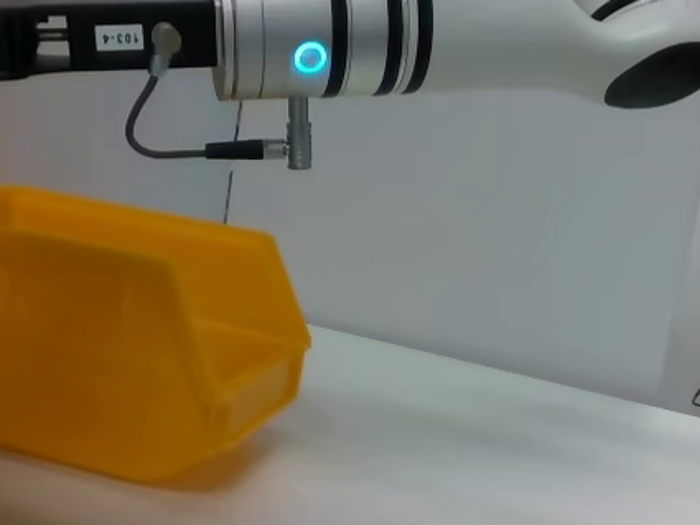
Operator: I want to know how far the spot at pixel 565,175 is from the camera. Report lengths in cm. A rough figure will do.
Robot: 84 centimetres
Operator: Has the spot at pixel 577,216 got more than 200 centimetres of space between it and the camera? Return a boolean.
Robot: False
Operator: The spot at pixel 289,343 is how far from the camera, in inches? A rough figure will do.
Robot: 24 inches
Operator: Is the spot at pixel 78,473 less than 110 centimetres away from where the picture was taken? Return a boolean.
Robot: True
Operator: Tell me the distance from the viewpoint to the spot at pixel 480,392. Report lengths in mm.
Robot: 779 millimetres
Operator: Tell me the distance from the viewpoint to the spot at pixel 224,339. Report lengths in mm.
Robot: 606 millimetres
